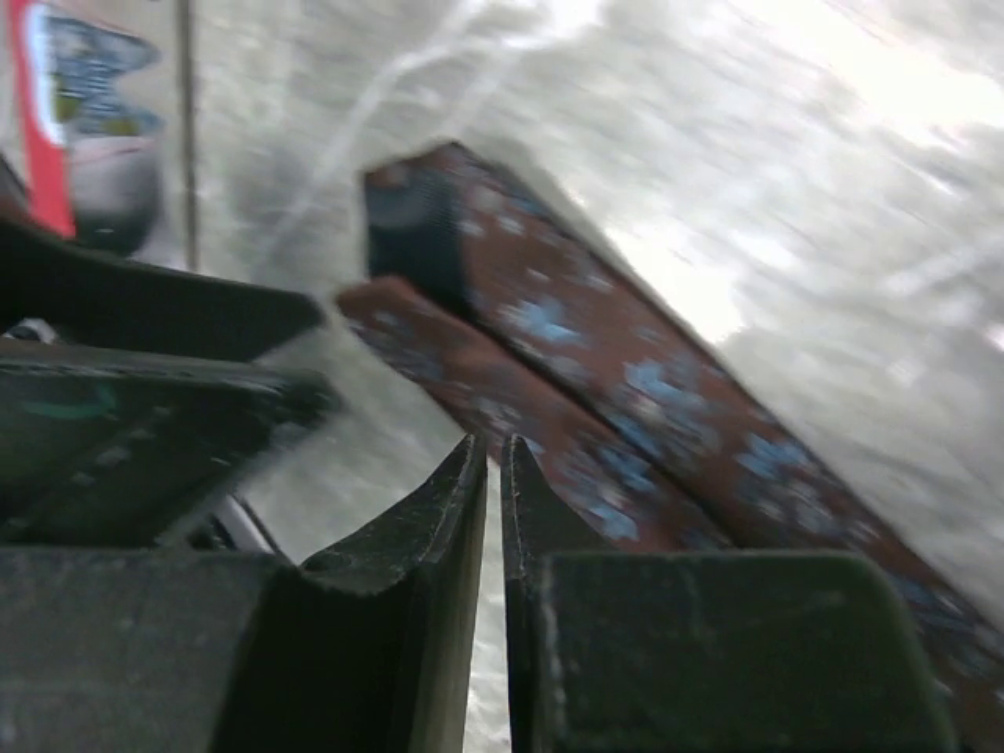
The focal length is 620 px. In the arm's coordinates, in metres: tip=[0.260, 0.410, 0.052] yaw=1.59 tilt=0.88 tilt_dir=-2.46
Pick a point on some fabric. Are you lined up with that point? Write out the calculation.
Fabric: pixel (538, 345)
Spot straight below the gripper: (554, 422)
Gap right in the picture ~ -0.006 m
Gap up in the picture ~ 0.020 m
Picture right, in the arm's axes = (cos(yaw), sin(yaw)) = (cos(1.59), sin(1.59)) = (-0.019, 1.000)
Picture up, in the arm's axes = (-sin(yaw), cos(yaw)) = (-1.000, -0.019)
Move = gap right * picture right + gap up * picture up = -0.006 * (-0.019, 1.000) + 0.020 * (-1.000, -0.019) = (-0.020, -0.006) m
Goal = tip + move = (0.260, 0.410) + (-0.020, -0.006) = (0.240, 0.404) m
Length of the move = sqrt((-0.020)**2 + (-0.006)**2) = 0.021 m
Lined up (within 0.02 m)? 0.021 >= 0.02, so no
